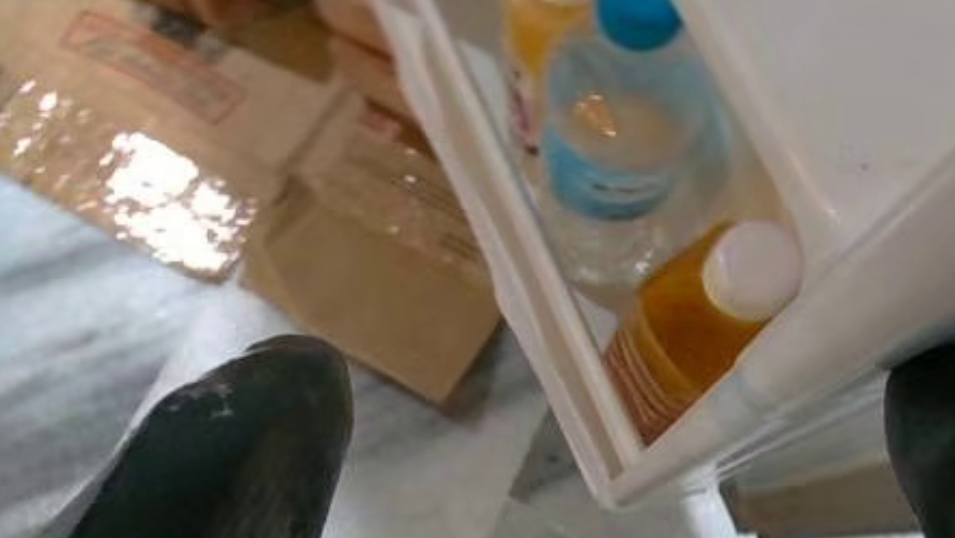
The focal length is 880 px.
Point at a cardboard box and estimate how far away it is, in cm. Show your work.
Location: (364, 249)
Endpoints: (293, 185), (496, 323)
Span in the image = sqrt((496 - 293)**2 + (323 - 185)**2) = 245 px
Physical span ~ 22.1 cm
Distance = focal length * physical span / span in the image = 880 * 22.1 / 245 = 79.4 cm
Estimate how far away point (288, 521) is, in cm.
7.8
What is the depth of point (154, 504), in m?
0.062
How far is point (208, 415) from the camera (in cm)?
7.3
